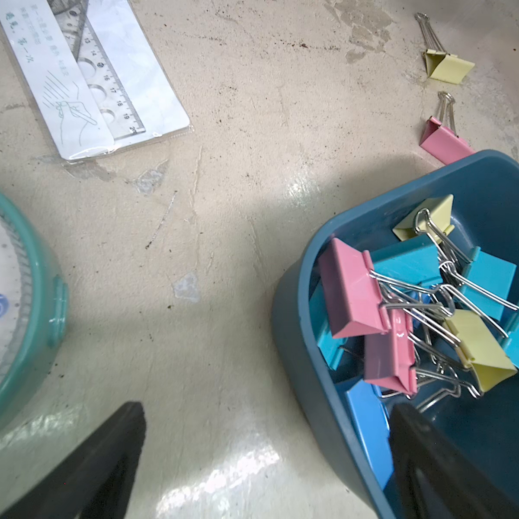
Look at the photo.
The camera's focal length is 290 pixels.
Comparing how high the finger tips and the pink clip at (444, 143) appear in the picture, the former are lower.
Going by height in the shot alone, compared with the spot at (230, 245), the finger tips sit lower.
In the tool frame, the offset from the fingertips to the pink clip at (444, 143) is 6.4 inches to the right, 2.0 inches up and 9.1 inches forward.
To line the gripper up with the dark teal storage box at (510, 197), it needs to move 7.6 inches to the right.
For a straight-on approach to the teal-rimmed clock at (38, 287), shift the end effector 3.8 inches to the left and 0.9 inches up.
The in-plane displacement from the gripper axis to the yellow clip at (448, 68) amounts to 7.5 inches to the right and 4.5 inches up.
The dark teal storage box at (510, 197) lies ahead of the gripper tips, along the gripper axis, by 6.7 inches.
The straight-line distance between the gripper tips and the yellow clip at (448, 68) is 15.0 inches.
